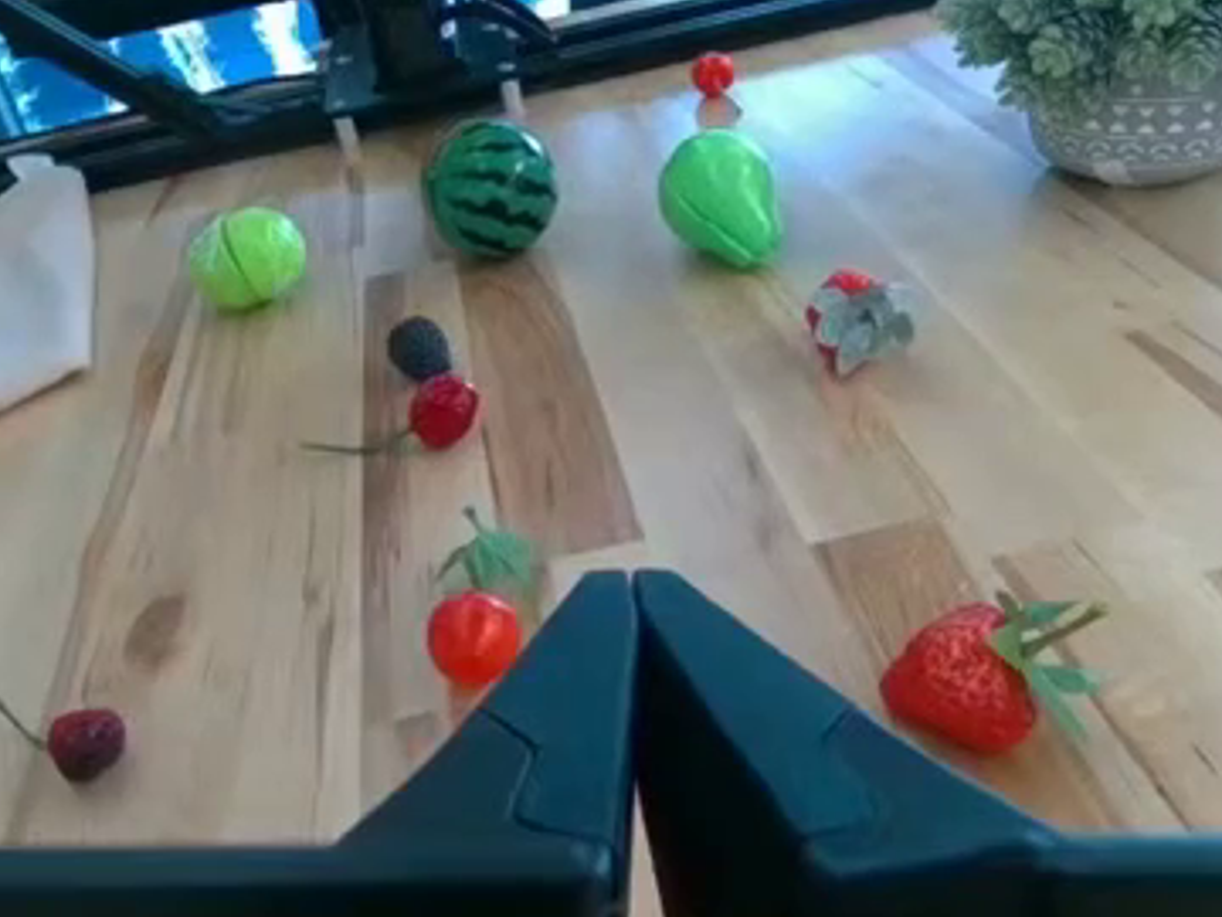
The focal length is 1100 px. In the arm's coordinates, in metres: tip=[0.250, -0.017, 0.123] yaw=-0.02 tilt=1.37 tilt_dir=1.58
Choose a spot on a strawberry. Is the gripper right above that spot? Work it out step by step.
Strawberry: pixel (965, 684)
Spot straight below the gripper: below the picture
Offset right in the picture ≈ 0.065 m
Offset up in the picture ≈ 0.093 m
Picture right, in the arm's axes = (cos(yaw), sin(yaw)) = (cos(-0.02), sin(-0.02)) = (1.000, -0.020)
Picture up, in the arm's axes = (-sin(yaw), cos(yaw)) = (0.020, 1.000)
Move = offset right × picture right + offset up × picture up = 0.065 × (1.000, -0.020) + 0.093 × (0.020, 1.000) = (0.067, 0.092) m
Goal = tip + move = (0.250, -0.017) + (0.067, 0.092) = (0.317, 0.075) m
Length of the move = √(0.067² + 0.092²) = 0.114 m
Lined up (within 0.02 m)? 0.114 ≥ 0.02, so no
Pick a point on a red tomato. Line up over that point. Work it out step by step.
Red tomato: pixel (473, 630)
Spot straight below the gripper: below the picture
Offset right in the picture ≈ -0.049 m
Offset up in the picture ≈ 0.135 m
Picture right, in the arm's axes = (cos(yaw), sin(yaw)) = (cos(-0.02), sin(-0.02)) = (1.000, -0.020)
Picture up, in the arm's axes = (-sin(yaw), cos(yaw)) = (0.020, 1.000)
Move = offset right × picture right + offset up × picture up = -0.049 × (1.000, -0.020) + 0.135 × (0.020, 1.000) = (-0.046, 0.136) m
Goal = tip + move = (0.250, -0.017) + (-0.046, 0.136) = (0.204, 0.119) m
Length of the move = √((-0.046)² + 0.136²) = 0.144 m
Lined up to begin with (within 0.02 m)? 0.144 ≥ 0.02, so no
